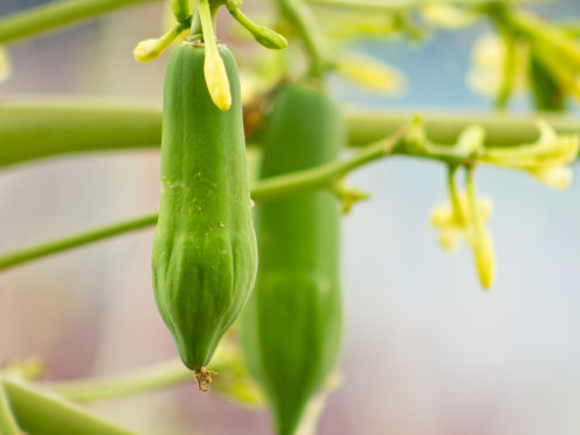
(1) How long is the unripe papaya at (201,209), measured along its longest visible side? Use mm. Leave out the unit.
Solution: 95
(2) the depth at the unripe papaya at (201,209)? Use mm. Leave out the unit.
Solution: 425
